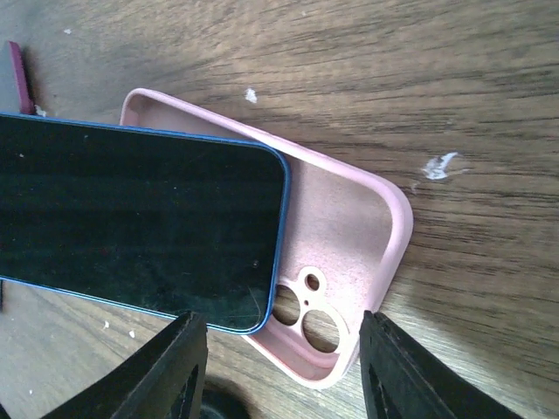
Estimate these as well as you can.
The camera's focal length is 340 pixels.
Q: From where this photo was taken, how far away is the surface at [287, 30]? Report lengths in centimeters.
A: 12.4 cm
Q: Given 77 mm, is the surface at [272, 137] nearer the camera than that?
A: no
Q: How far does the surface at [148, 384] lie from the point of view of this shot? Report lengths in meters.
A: 0.059 m
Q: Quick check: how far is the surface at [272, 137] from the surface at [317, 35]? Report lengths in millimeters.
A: 38 mm
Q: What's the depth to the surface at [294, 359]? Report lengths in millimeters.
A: 133 mm
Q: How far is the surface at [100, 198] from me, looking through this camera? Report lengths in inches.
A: 5.4 in
